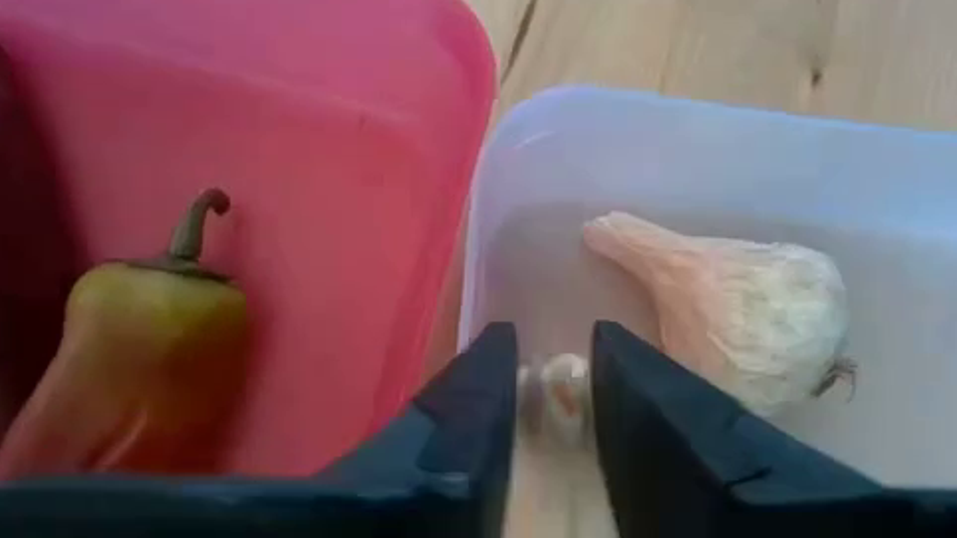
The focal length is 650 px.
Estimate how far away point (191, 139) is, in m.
0.175
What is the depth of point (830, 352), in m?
0.137
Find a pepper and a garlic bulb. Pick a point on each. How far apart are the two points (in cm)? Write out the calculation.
Pepper: pixel (132, 403), depth ≈ 13.8 cm
Garlic bulb: pixel (749, 296), depth ≈ 13.5 cm
Difference across the image ≈ 13.4 cm
Depth difference = 13.8 − 13.5 = 0.3 cm
Distance = √(difference across the image² + depth difference²) = √(13.4² + 0.3²) = 13.4 cm
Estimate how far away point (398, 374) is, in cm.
17.2
